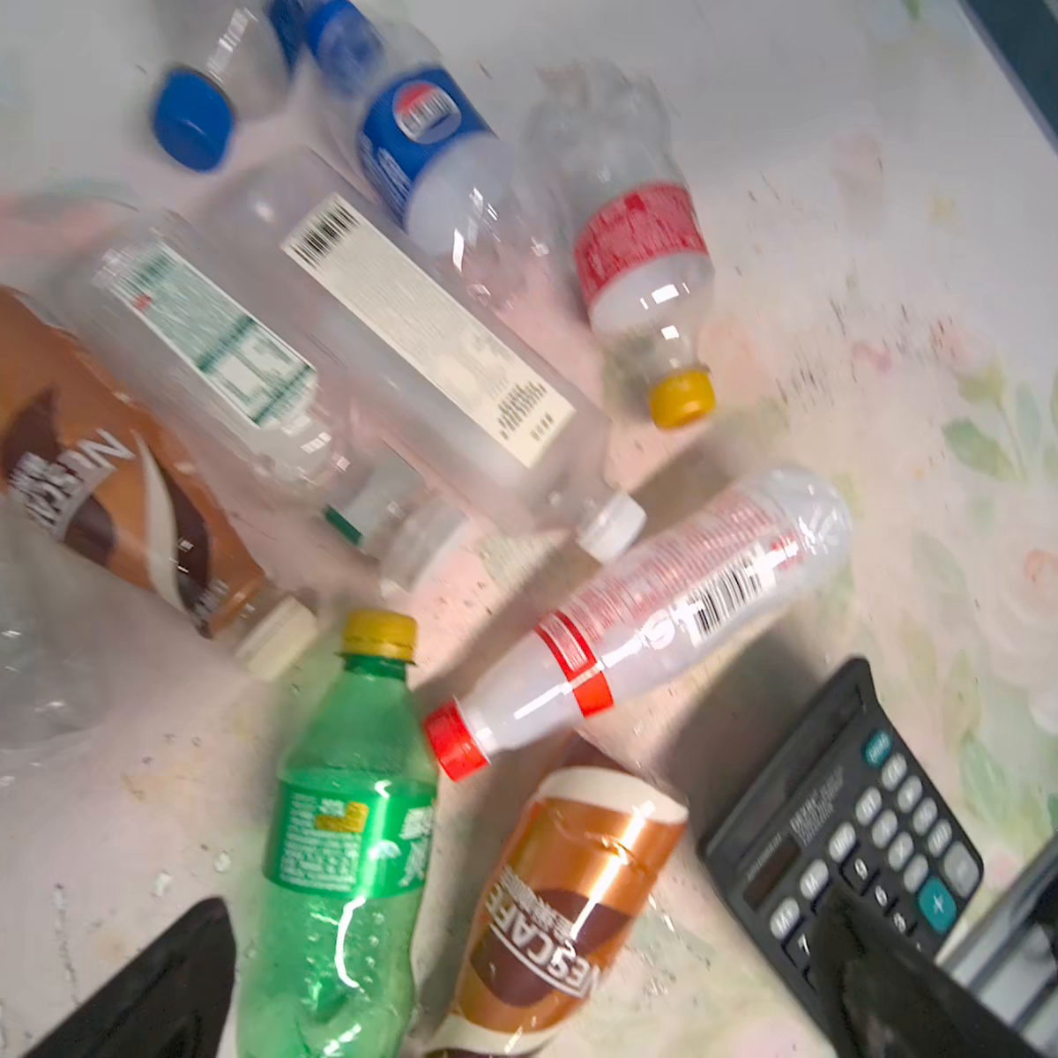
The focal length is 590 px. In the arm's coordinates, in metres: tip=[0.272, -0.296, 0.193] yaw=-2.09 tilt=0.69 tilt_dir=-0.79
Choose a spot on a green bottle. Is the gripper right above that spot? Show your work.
Green bottle: pixel (328, 975)
Where the gripper would land: (438, 794)
Gap right in the picture ≈ -0.037 m
Gap up in the picture ≈ -0.051 m
Picture right, in the arm's axes = (cos(yaw), sin(yaw)) = (cos(-2.09), sin(-2.09)) = (-0.496, -0.868)
Picture up, in the arm's axes = (-sin(yaw), cos(yaw)) = (0.868, -0.496)
Move = gap right · picture right + gap up · picture up = -0.037 · (-0.496, -0.868) + (-0.051) · (0.868, -0.496) = (-0.026, 0.057) m
New position = tip + move = (0.272, -0.296) + (-0.026, 0.057) = (0.246, -0.239) m
Length of the move = √((-0.026)² + 0.057²) = 0.063 m
Lined up (within 0.02 m)? 0.063 ≥ 0.02, so no
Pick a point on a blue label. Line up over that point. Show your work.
Blue label: pixel (422, 115)
Where the gripper would land: (438, 794)
Gap right in the picture ≈ -0.014 m
Gap up in the picture ≈ 0.265 m
Picture right, in the arm's axes = (cos(yaw), sin(yaw)) = (cos(-2.09), sin(-2.09)) = (-0.496, -0.868)
Picture up, in the arm's axes = (-sin(yaw), cos(yaw)) = (0.868, -0.496)
Move = gap right · picture right + gap up · picture up = -0.014 · (-0.496, -0.868) + 0.265 · (0.868, -0.496) = (0.237, -0.119) m
New position = tip + move = (0.272, -0.296) + (0.237, -0.119) = (0.509, -0.415) m
Length of the move = √(0.237² + (-0.119)²) = 0.265 m
Lined up before moving (within 0.02 m)? 0.265 ≥ 0.02, so no
